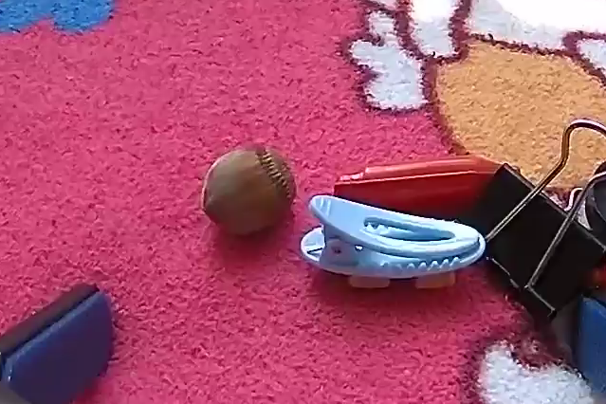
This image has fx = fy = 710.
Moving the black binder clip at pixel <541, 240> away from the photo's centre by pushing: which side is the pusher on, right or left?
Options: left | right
left
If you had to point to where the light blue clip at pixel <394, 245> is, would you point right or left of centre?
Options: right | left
right
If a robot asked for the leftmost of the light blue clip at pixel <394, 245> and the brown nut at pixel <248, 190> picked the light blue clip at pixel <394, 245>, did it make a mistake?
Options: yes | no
yes
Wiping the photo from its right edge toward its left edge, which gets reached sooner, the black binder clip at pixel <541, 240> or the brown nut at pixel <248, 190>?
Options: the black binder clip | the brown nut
the black binder clip
